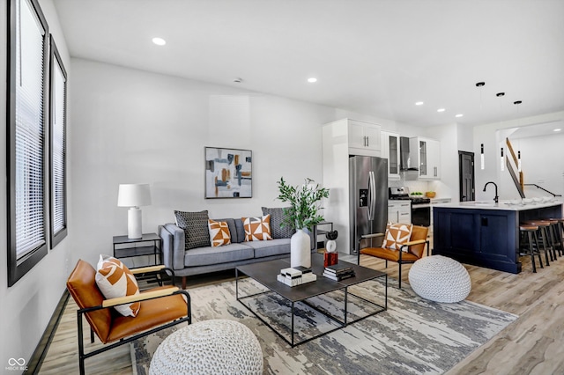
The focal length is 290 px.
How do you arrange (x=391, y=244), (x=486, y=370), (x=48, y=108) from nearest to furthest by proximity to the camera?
1. (x=486, y=370)
2. (x=48, y=108)
3. (x=391, y=244)

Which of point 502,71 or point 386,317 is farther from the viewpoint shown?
point 502,71

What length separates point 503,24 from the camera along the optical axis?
2969 mm

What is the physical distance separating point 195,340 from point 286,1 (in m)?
2.76

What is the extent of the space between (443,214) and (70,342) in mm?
5079

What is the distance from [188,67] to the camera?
3.99 meters

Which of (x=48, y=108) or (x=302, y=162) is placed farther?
(x=302, y=162)

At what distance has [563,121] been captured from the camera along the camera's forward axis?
6914mm

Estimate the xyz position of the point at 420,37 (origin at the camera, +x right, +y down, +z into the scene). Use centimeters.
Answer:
(154, -167, 321)

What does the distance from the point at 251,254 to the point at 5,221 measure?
104 inches

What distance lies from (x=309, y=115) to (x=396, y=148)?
2386 mm

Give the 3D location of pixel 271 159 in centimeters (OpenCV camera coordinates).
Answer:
(-18, -50, 519)

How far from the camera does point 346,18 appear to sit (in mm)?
2869

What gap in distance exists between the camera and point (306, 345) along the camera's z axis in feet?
7.25

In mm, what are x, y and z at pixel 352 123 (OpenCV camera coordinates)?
(1333, -1200, 5438)

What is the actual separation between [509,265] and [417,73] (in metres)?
2.99

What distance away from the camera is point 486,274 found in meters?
3.95

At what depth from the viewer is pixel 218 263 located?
3.63 meters

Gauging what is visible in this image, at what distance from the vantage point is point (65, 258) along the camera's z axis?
10.6 ft

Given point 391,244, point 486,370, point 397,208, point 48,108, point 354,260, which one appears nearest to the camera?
point 486,370

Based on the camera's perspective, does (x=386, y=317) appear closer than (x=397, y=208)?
Yes

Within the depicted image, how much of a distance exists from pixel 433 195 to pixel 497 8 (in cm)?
578

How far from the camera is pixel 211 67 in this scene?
401 centimetres
